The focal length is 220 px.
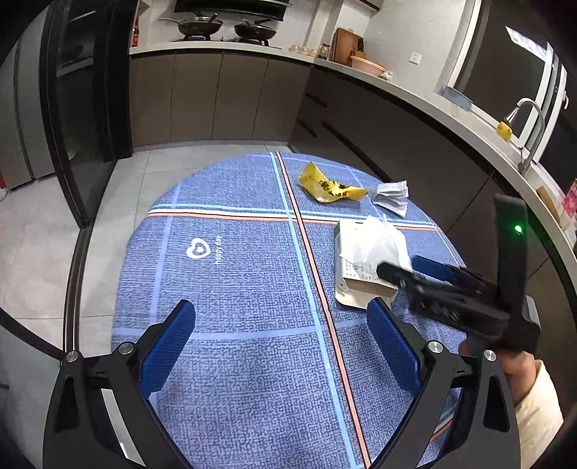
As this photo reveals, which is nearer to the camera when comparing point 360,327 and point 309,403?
point 309,403

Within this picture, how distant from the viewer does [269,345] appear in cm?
18.1

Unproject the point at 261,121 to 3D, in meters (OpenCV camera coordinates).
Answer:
(-0.165, -0.905, 1.482)

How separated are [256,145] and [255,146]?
3.3cm

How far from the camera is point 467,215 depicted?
570 mm

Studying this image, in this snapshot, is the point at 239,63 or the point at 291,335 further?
the point at 239,63

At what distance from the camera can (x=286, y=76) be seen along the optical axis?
1.241 meters

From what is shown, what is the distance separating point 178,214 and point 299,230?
0.156 meters

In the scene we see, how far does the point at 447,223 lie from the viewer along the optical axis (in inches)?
25.73

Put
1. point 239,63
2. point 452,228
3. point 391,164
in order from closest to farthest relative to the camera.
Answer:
point 452,228
point 391,164
point 239,63

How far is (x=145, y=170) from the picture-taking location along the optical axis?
1.155 metres

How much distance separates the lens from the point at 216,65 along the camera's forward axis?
3.368 ft

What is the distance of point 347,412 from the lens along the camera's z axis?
0.149m

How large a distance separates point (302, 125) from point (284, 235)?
1.489m

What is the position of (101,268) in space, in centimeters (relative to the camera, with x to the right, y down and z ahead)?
(-77.9, 10.9, 70.2)

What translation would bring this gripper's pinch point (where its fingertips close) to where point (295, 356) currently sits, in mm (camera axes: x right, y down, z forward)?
(11, 66, 49)

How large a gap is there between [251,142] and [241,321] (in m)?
1.656

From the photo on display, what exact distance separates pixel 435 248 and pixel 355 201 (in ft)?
0.586

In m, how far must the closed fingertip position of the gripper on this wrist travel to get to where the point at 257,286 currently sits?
0.092

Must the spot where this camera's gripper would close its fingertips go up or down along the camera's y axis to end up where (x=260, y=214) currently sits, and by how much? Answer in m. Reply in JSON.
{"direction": "up", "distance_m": 0.071}

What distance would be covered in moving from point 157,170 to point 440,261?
1.451 metres

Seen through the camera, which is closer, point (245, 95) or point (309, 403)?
point (309, 403)

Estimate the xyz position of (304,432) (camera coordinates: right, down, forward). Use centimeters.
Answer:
(1.7, 15.6, 13.2)

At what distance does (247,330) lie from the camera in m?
0.185

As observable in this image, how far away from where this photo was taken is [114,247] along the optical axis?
0.781 meters

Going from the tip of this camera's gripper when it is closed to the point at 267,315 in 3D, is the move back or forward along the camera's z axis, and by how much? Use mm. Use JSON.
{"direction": "forward", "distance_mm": 69}

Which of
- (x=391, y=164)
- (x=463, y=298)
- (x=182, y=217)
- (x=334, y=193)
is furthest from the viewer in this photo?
(x=391, y=164)
